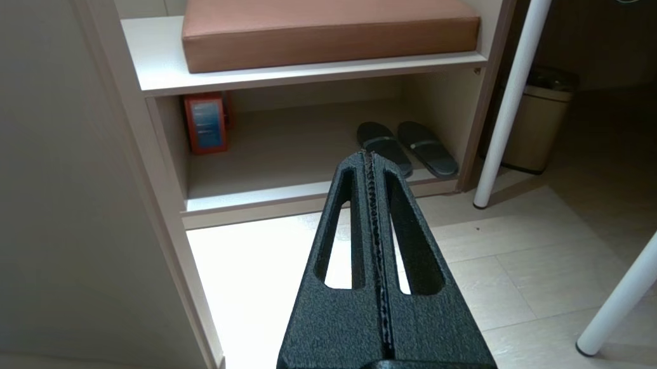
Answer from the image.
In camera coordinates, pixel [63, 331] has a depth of 775 mm.
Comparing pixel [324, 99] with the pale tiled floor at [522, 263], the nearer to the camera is the pale tiled floor at [522, 263].
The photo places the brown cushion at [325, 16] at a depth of 954 mm.
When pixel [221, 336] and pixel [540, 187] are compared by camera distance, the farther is pixel [540, 187].
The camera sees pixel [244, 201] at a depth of 1152 mm.
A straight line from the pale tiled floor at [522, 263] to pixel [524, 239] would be 88 mm long.
